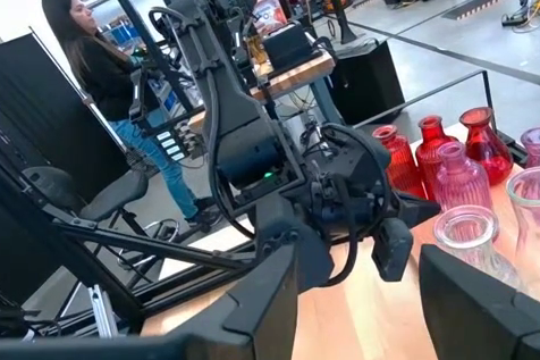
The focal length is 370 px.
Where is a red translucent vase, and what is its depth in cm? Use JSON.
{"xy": [486, 148], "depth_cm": 49.4}
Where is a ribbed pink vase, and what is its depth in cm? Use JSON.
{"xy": [463, 185], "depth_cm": 43.8}
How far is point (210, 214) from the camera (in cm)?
264.0
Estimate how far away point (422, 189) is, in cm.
52.2
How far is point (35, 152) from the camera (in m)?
3.08
